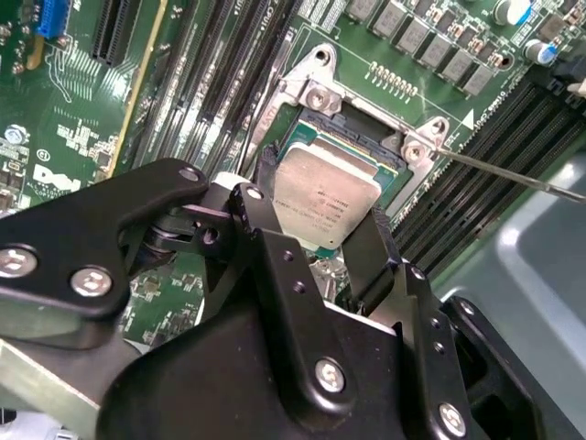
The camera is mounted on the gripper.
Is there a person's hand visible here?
No, there isn't.
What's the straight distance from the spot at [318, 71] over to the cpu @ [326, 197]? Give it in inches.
Best guess: 1.9 inches.
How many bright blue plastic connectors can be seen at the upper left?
One
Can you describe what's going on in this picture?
A black mechanical gripper reaches over a green circuit board and is positioned around a square processor at an open metal socket. Rows of long dark slots run on both sides of the socket, and a smooth grey surface shows at the right.
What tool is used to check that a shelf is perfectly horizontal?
A spirit level
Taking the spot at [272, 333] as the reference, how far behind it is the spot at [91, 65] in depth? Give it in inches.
I'd say 2.4 inches.
